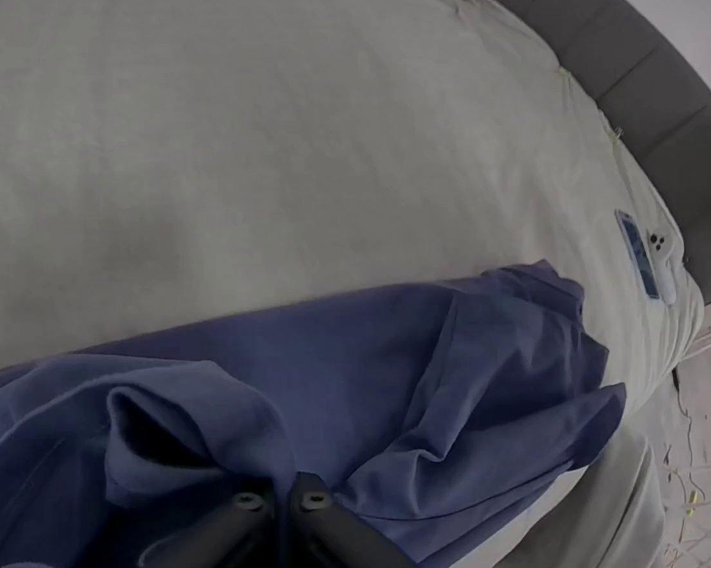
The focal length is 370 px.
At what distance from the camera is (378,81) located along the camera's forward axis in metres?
0.35

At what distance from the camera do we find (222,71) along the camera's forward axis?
261 millimetres

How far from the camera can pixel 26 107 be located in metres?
0.17

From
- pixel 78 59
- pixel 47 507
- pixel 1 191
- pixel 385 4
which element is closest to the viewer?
pixel 47 507

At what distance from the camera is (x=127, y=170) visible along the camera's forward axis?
0.19 metres

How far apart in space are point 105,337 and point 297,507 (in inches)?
5.23

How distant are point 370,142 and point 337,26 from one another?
0.688 feet

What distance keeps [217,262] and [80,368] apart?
0.10 m

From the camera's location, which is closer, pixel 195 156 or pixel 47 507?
pixel 47 507

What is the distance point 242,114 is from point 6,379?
0.23 m

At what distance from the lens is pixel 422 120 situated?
13.71 inches

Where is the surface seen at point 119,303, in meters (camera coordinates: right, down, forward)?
(-0.118, 0.008, 0.158)

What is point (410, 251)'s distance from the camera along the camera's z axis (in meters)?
0.26

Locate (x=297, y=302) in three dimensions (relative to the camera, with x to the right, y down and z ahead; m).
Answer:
(-0.033, 0.011, 0.206)

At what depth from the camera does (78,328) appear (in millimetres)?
143

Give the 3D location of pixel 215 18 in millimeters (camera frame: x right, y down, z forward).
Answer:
(-127, -279, 295)

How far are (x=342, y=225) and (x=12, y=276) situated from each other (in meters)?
0.20

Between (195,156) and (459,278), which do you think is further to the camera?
(459,278)

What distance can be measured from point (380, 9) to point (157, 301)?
0.53 m

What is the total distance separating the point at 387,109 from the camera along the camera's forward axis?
0.33 metres

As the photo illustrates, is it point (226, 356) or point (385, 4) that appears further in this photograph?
point (385, 4)

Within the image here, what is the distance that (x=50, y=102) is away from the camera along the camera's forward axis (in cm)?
18.1

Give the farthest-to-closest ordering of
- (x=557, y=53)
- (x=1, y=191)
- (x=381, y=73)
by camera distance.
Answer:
1. (x=557, y=53)
2. (x=381, y=73)
3. (x=1, y=191)
